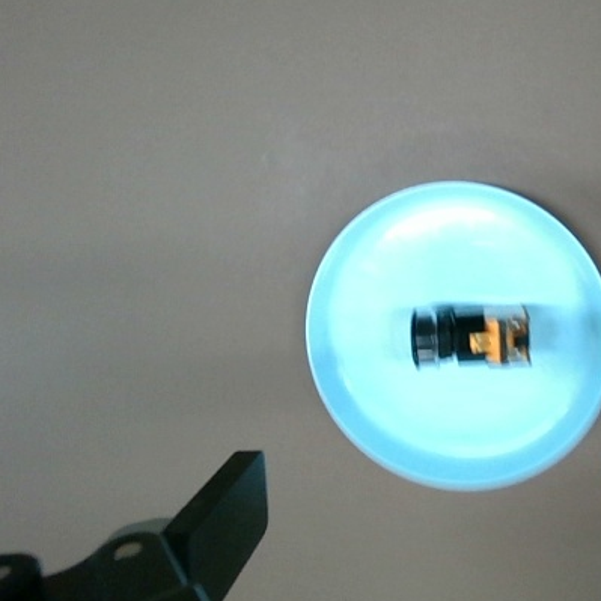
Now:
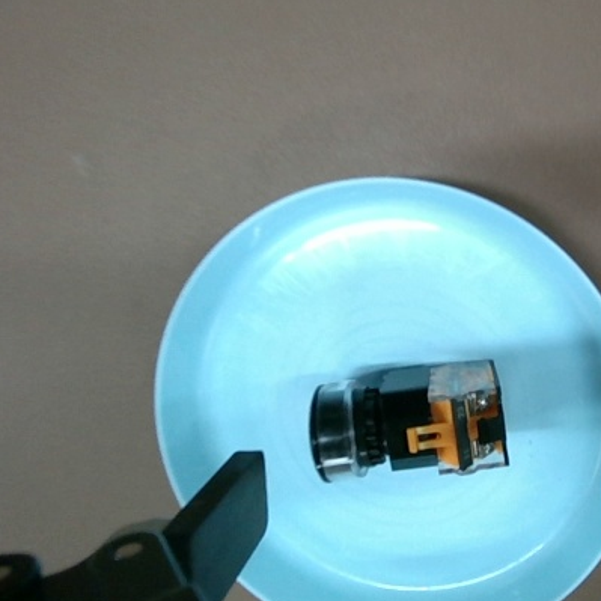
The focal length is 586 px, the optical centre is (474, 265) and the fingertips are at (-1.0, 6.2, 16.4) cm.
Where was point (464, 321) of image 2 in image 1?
[507, 277]
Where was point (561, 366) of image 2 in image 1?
[567, 311]
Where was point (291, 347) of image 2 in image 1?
[394, 286]
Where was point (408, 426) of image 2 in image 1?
[471, 331]
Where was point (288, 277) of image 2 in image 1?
[396, 242]
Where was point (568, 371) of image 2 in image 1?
[571, 314]
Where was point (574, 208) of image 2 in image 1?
[586, 213]
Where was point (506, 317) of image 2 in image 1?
[534, 276]
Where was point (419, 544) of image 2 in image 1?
[469, 418]
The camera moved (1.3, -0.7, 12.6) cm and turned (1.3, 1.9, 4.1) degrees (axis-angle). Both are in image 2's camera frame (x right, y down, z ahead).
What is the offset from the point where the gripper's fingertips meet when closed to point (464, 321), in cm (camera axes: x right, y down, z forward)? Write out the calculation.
Match in image 1: (507, 277)
Lens distortion: small
Corrected for the turn = (507, 277) rotated by (-1.3, -1.9, -4.1) degrees = (489, 289)
Shift in y = 289 - 321 = -32 px
Pixels from centre = 289 - 265 = 24 px
Depth = (focal length * move down - pixels from centre * move ahead) / shift = (586 * (-0.7) - 24 * 12.6) / (-32) = (-410.2 - 302.4) / (-32) = -712.6 / (-32) = 22.3 cm
Right of the camera = (x - centre x) * depth / focal length = (464 - 474) * 22.3 / 586 = -0.4 cm
Down from the camera = (y - centre y) * depth / focal length = (321 - 265) * 22.3 / 586 = 2.1 cm
From the fingertips = (right, down, depth) - fingertips = (-0.4, 2.1, 22.3) - (-1.0, 6.2, 16.4) = (0.6, -4.1, 5.9) cm
Would the fingertips close on that exact spot? no
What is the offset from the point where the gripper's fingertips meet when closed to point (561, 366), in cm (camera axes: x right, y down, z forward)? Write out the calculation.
Match in image 1: (567, 311)
Lens distortion: small
Corrected for the turn = (567, 311) rotated by (-1.3, -1.9, -4.1) degrees = (551, 318)
Shift in y = 318 - 366 = -48 px
Pixels from centre = 318 - 265 = 53 px
Depth = (focal length * move down - pixels from centre * move ahead) / shift = (586 * (-0.7) - 53 * 12.6) / (-48) = (-410.2 - 667.8) / (-48) = -1078 / (-48) = 22.5 cm
Right of the camera = (x - centre x) * depth / focal length = (561 - 474) * 22.5 / 586 = 3.3 cm
Down from the camera = (y - centre y) * depth / focal length = (366 - 265) * 22.5 / 586 = 3.9 cm
From the fingertips = (right, down, depth) - fingertips = (3.3, 3.9, 22.5) - (-1.0, 6.2, 16.4) = (4.3, -2.3, 6.1) cm
Would the fingertips close on that exact spot? no
